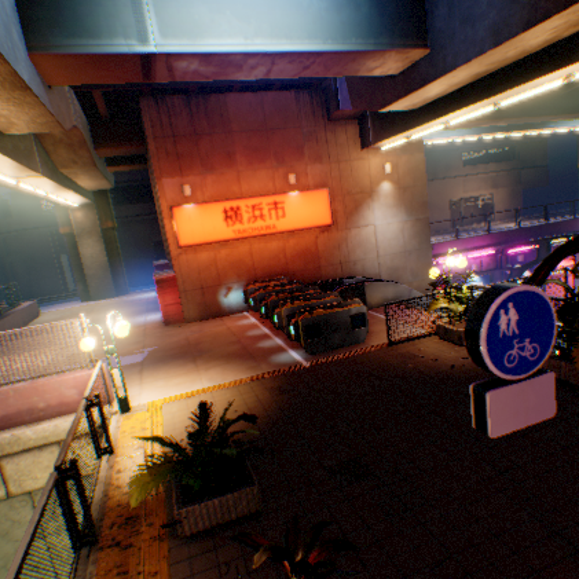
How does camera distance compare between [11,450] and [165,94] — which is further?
[165,94]

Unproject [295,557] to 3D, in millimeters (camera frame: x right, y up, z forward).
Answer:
(43, -1740, 2786)

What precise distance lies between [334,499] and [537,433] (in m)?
3.33

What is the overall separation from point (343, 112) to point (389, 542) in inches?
684

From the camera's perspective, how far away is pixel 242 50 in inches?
423

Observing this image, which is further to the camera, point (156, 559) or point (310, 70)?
point (310, 70)

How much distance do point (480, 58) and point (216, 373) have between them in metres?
10.2

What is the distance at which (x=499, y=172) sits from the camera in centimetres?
5172

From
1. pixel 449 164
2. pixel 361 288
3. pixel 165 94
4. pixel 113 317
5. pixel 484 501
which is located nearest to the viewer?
pixel 484 501

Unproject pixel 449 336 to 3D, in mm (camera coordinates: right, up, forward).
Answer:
(4138, -1216, 11019)

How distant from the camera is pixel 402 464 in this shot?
628 centimetres

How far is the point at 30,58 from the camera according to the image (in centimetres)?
980

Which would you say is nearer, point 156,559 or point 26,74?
point 156,559

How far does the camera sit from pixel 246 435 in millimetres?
7995

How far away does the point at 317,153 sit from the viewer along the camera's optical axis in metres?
19.4

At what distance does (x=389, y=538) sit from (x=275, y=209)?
15.5 meters

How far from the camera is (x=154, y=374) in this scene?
12.4 metres

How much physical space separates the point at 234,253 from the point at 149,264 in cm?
2526

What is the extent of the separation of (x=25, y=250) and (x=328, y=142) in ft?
102

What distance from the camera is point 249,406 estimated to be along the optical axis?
9247 mm

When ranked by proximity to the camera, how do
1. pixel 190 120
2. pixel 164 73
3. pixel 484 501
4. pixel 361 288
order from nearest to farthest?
pixel 484 501 → pixel 164 73 → pixel 361 288 → pixel 190 120

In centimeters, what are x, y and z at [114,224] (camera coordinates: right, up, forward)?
(-1145, 422, 3037)

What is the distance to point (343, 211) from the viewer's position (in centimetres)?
2009
